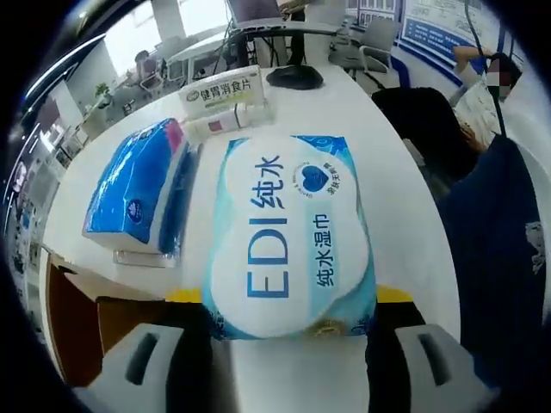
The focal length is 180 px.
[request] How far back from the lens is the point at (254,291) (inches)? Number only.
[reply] 2.6
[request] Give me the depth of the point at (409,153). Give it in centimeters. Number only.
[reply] 17.5
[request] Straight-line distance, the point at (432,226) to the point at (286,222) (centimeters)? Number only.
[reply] 15.4
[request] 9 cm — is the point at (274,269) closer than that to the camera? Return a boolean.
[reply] true
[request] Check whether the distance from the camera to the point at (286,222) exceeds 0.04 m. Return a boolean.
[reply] true
